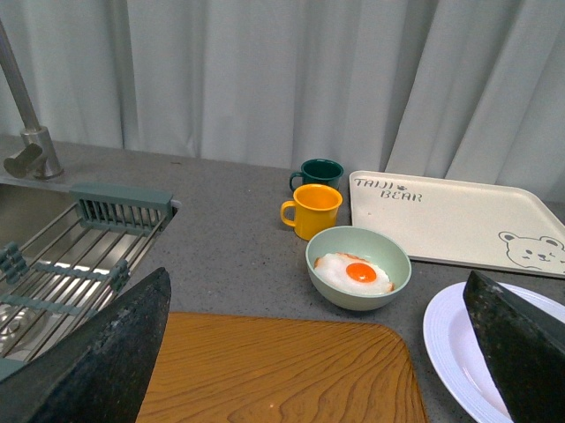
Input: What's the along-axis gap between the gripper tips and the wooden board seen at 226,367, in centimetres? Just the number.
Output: 15.5
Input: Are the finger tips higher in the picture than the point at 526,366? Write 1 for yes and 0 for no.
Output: 1
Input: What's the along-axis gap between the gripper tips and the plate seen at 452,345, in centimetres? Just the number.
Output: 18.1
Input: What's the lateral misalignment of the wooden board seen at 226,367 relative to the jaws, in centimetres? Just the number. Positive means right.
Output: -6.7
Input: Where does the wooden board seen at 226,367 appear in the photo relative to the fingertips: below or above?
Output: below
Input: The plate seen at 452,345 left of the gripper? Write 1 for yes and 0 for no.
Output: 0
